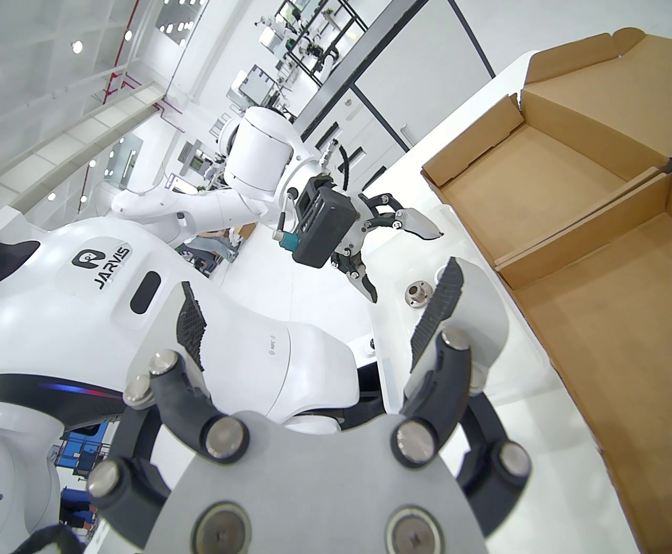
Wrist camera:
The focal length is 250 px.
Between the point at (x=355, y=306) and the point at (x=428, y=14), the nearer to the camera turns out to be the point at (x=428, y=14).
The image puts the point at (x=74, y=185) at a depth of 4839 mm.
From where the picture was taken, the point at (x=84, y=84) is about 4363 mm away.
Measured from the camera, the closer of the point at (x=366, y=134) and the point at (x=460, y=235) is the point at (x=460, y=235).
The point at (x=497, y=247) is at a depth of 415 mm.
